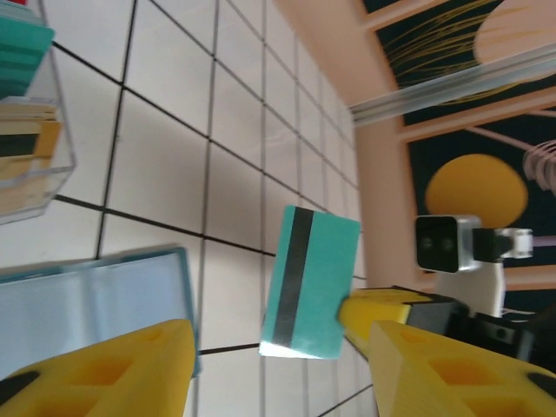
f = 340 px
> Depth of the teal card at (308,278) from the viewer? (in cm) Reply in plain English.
20.3 cm.
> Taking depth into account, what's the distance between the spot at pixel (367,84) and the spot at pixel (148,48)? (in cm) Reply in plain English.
My estimate is 60.6 cm.
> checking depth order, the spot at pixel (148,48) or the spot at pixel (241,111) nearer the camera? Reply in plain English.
Going with the spot at pixel (148,48).
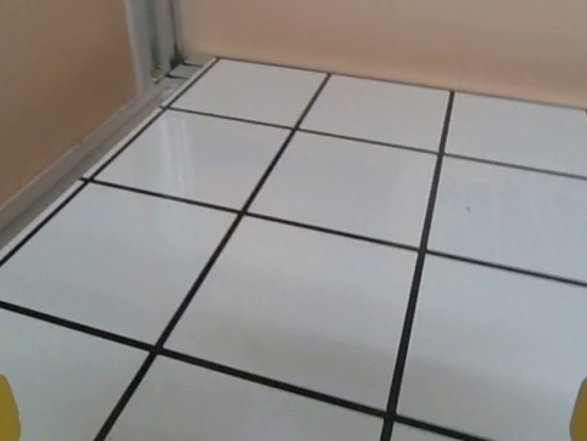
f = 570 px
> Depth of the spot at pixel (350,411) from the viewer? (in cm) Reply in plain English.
21.8 cm.
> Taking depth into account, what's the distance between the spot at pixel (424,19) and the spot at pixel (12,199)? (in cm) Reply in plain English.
My estimate is 33.7 cm.
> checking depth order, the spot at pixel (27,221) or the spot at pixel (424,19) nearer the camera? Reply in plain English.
Going with the spot at pixel (27,221).
